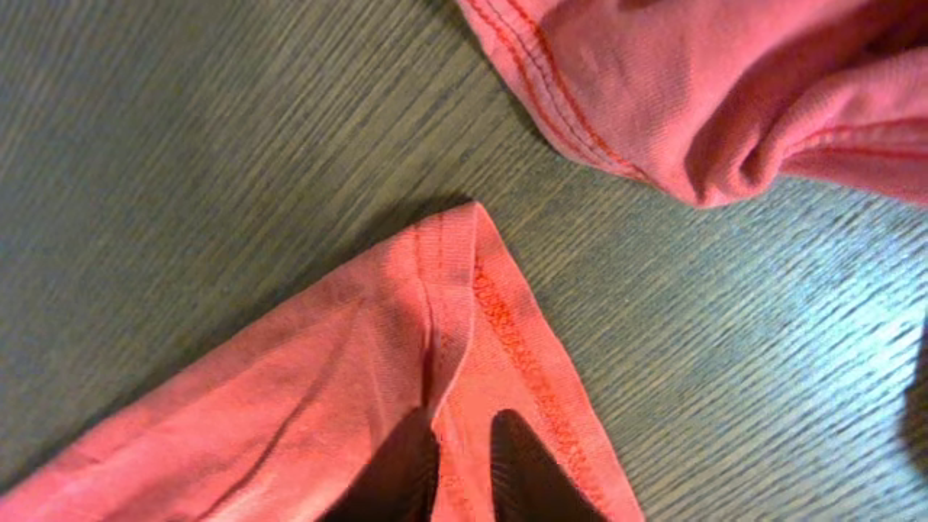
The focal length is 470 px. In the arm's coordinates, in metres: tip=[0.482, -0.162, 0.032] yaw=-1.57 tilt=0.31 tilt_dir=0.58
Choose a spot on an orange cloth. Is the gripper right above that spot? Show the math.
Orange cloth: at (416, 331)
Spot straight below the gripper: (481, 367)
Offset right in the image ~ -0.017 m
Offset up in the image ~ 0.010 m
Image right, in the arm's axes = (cos(yaw), sin(yaw)) = (cos(-1.57), sin(-1.57)) = (0.001, -1.000)
Image up, in the arm's axes = (-sin(yaw), cos(yaw)) = (1.000, 0.001)
Move = offset right * image right + offset up * image up = -0.017 * (0.001, -1.000) + 0.010 * (1.000, 0.001) = (0.010, 0.017) m
Goal = tip + move = (0.482, -0.162) + (0.010, 0.017) = (0.492, -0.145) m
Length of the move = sqrt(0.010**2 + 0.017**2) = 0.01972 m
Lined up (within 0.02 m)? 0.01972 < 0.02, so yes
